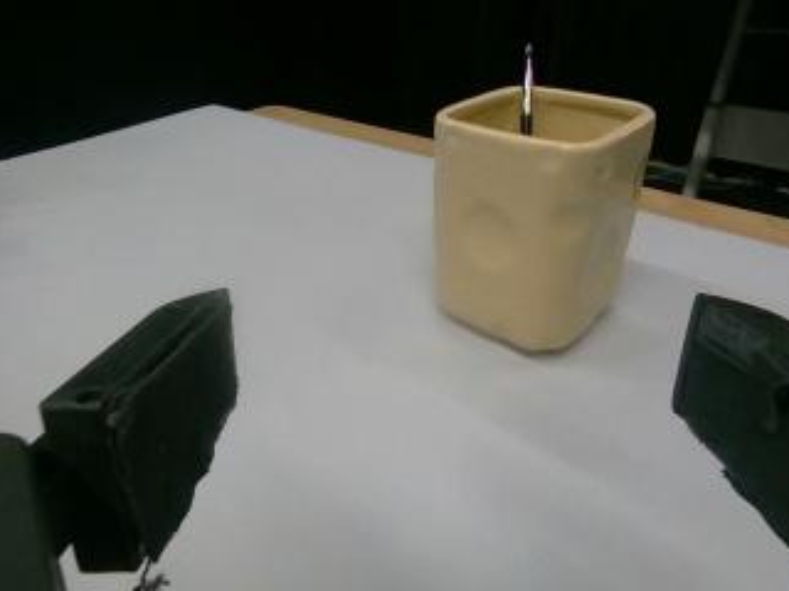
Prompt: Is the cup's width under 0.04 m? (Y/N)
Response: N

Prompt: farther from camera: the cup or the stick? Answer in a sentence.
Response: Between the cup and the stick, the object deeper in the scene is the stick.

